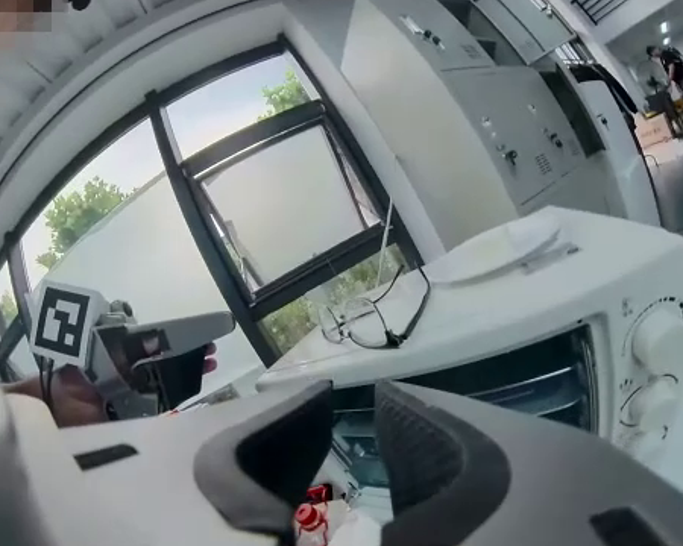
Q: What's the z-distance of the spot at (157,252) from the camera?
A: Approximately 104.6cm
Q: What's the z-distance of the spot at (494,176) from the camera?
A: Approximately 52.0cm
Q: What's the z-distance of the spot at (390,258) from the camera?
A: Approximately 141.4cm
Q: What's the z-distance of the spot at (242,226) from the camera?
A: Approximately 124.1cm
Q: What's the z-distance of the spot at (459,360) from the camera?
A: Approximately 13.3cm
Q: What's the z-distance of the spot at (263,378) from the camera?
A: Approximately 27.0cm
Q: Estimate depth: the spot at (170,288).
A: Approximately 105.7cm
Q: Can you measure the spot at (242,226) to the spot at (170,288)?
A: Approximately 51.4cm
